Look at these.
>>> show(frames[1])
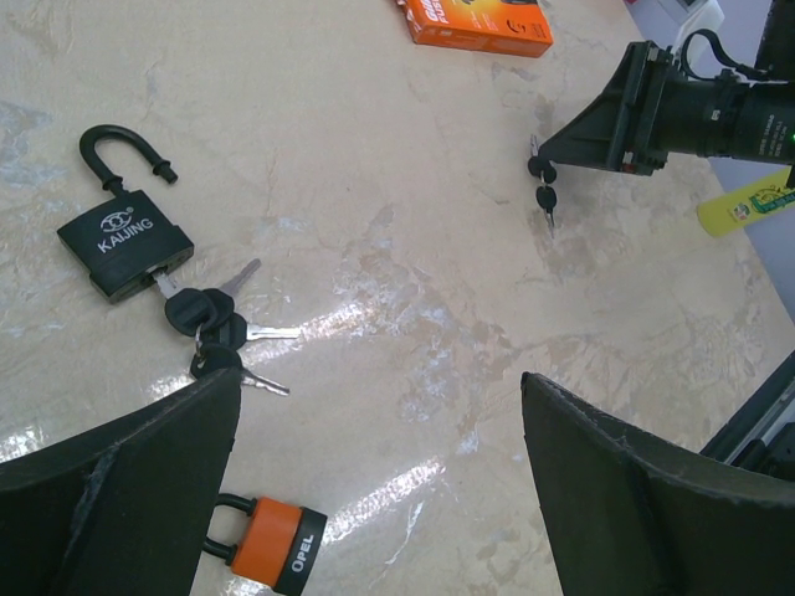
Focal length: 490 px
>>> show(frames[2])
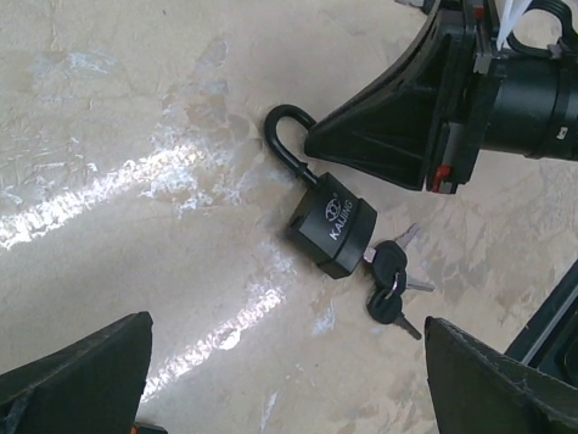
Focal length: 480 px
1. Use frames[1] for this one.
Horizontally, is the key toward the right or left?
left
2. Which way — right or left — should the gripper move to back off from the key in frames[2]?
left
